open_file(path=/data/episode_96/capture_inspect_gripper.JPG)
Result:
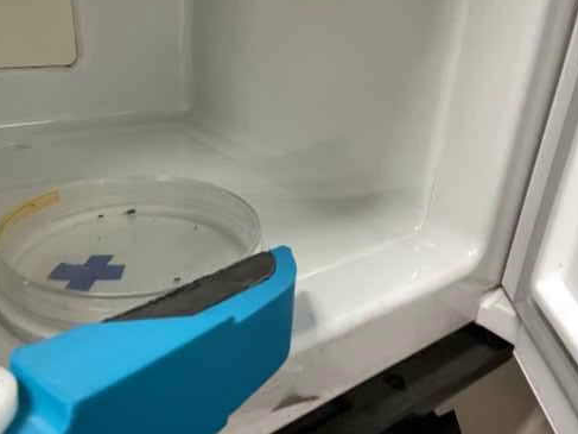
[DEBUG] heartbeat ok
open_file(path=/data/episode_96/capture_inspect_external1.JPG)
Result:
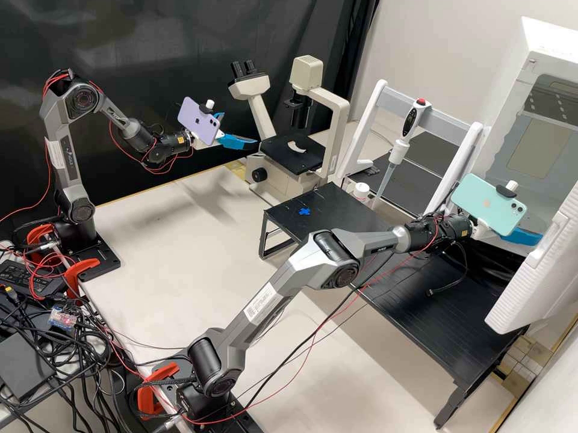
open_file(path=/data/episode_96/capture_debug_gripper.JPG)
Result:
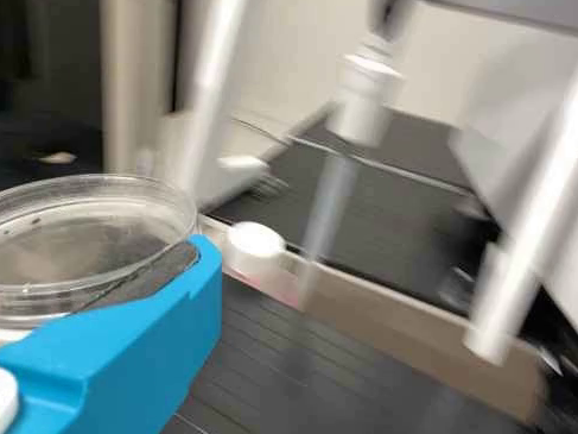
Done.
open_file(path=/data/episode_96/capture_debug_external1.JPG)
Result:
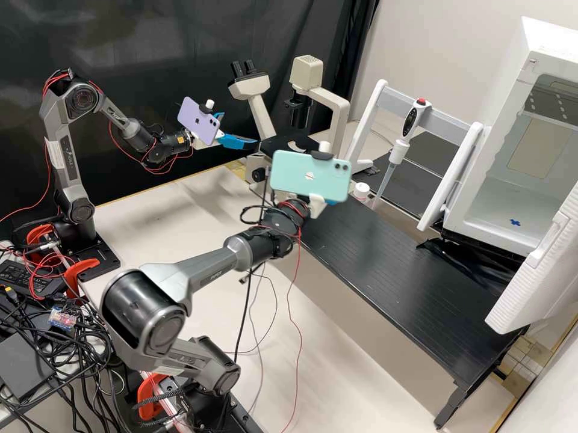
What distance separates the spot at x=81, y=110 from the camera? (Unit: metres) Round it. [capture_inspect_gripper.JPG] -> About 0.34 m.
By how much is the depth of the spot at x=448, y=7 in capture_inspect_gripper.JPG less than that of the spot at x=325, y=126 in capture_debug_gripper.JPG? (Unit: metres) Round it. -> 0.68 m.
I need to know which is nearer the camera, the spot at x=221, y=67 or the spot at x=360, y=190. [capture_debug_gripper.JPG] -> The spot at x=221, y=67.
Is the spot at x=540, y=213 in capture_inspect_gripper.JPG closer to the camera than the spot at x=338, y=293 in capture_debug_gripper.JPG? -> Yes.
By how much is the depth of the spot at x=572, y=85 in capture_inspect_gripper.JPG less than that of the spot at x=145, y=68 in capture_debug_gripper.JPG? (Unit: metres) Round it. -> 0.21 m.
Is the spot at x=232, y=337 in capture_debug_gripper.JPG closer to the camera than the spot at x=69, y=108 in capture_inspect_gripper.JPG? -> No.
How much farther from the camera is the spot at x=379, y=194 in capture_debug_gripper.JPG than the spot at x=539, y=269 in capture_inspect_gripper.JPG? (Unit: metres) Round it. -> 0.49 m.
